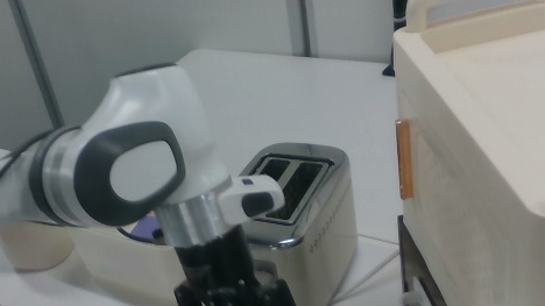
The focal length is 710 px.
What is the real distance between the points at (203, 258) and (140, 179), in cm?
12.9
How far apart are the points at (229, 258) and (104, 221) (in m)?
0.151
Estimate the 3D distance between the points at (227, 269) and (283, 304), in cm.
6.8
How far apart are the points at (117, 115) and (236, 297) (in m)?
0.235
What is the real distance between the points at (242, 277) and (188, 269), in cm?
5.7
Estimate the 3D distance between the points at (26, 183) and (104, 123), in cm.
11.0
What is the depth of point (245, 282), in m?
0.723
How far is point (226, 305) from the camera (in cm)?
74.0
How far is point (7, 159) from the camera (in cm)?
69.9
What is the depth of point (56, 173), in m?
0.641
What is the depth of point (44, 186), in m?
0.661
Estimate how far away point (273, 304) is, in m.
0.706
